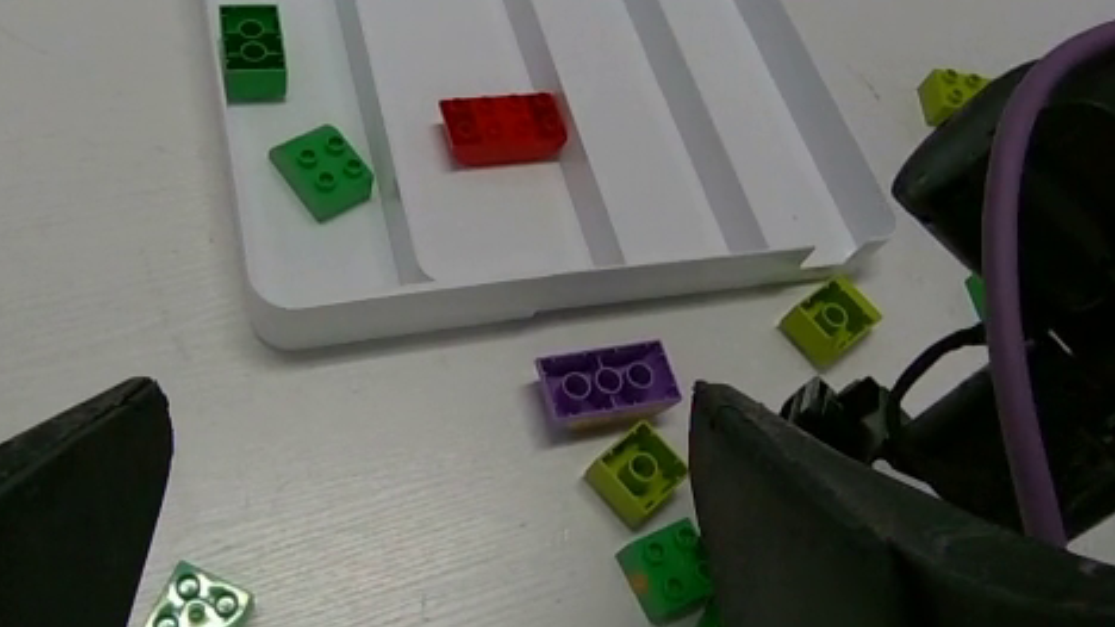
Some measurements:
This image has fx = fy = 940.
Question: Let me know the depth of the green square at pixel (198, 616).
Answer: 355 mm

Question: What's the green brick at pixel (320, 163)'s width?
Answer: 35 mm

Question: What's the z-distance of the green brick at pixel (320, 163) from the camera?
Answer: 461 mm

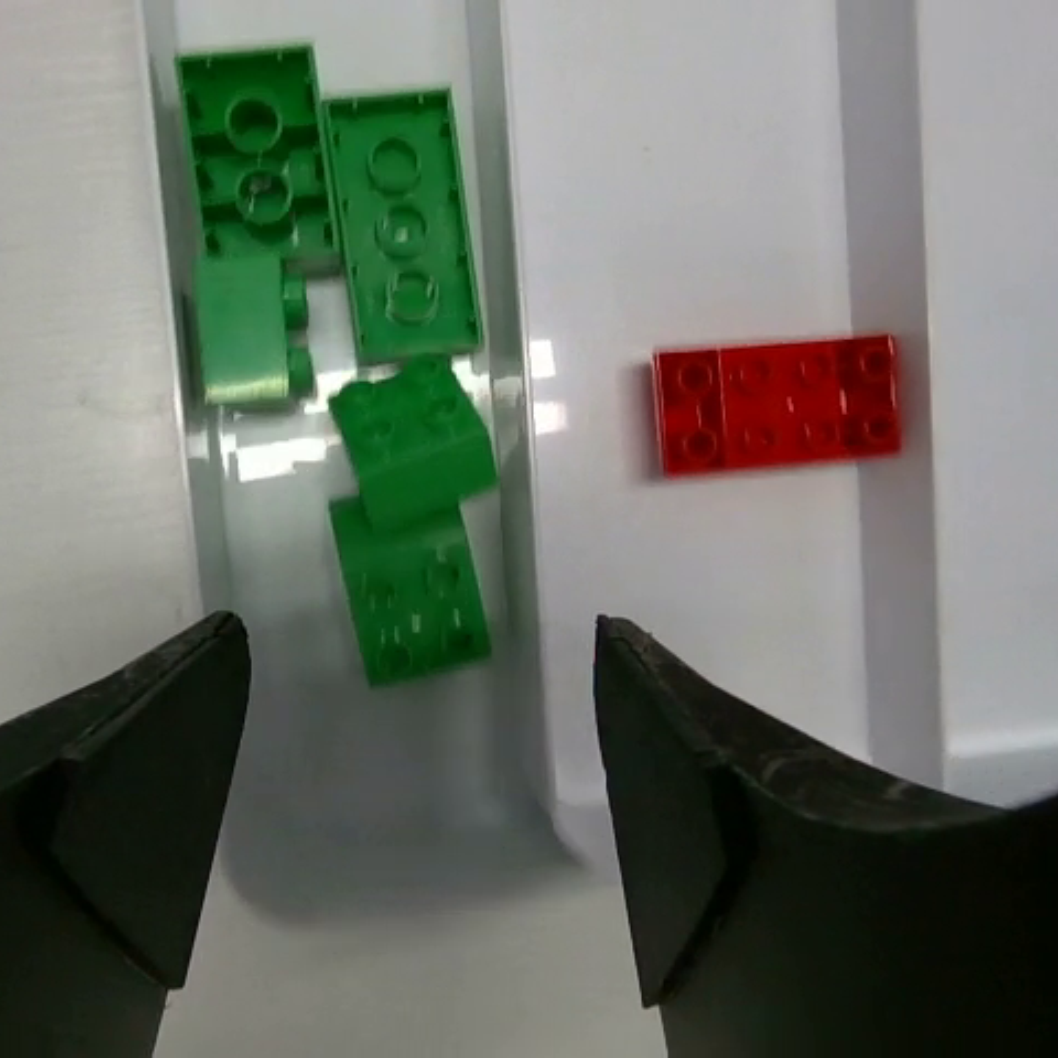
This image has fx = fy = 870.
Question: Let me know the depth of the red lego at pixel (796, 402).
Answer: 214 mm

Question: What's the red lego at pixel (796, 402)'s width?
Answer: 29 mm

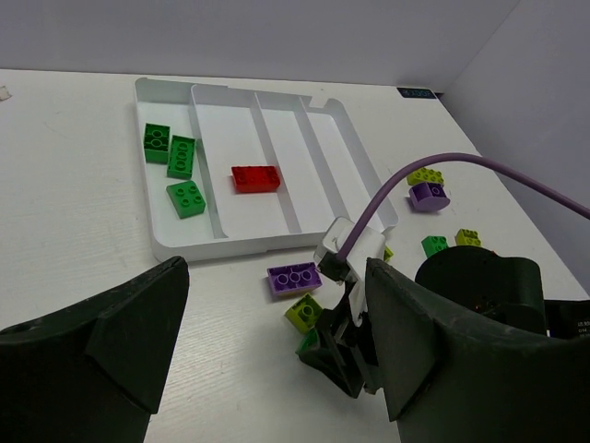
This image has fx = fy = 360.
Question: Let me know the depth of the purple lego at pixel (429, 197).
Answer: 572 mm

Question: What's the purple lego at pixel (429, 197)'s width?
Answer: 56 mm

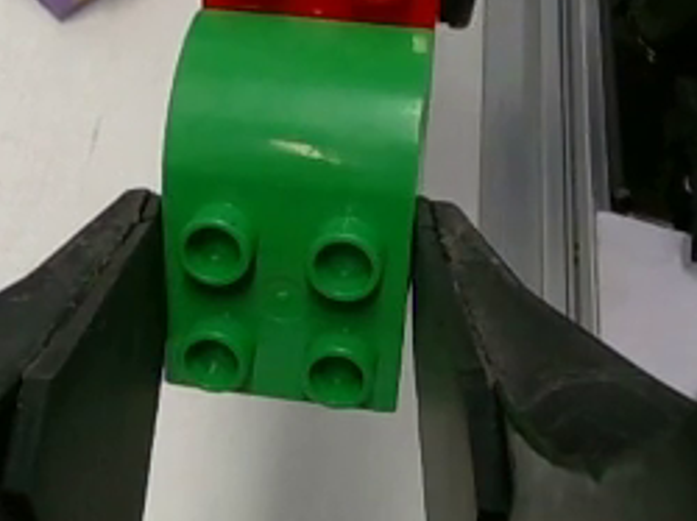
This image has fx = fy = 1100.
Question: Let me know the depth of the green brick at pixel (299, 115).
Answer: 133 mm

